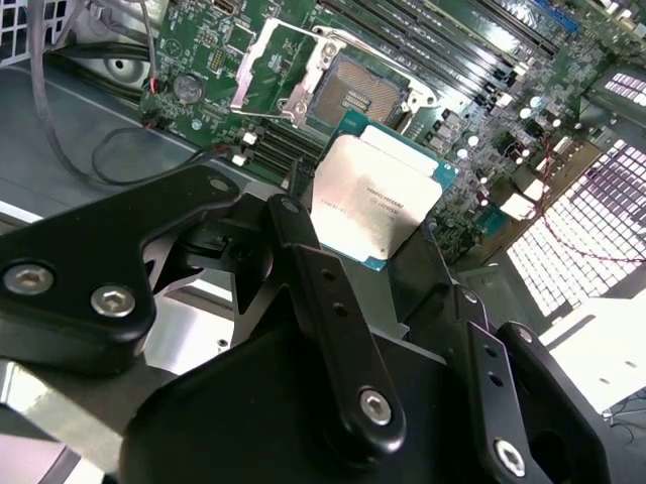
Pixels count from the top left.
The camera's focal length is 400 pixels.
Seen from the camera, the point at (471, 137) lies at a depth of 303 mm.
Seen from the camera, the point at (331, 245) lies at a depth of 157 mm.
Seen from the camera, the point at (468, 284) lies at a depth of 314 mm.
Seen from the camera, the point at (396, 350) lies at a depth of 89 mm.
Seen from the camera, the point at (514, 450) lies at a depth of 69 mm.
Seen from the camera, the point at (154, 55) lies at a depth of 266 mm.
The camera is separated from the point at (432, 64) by 279 mm.
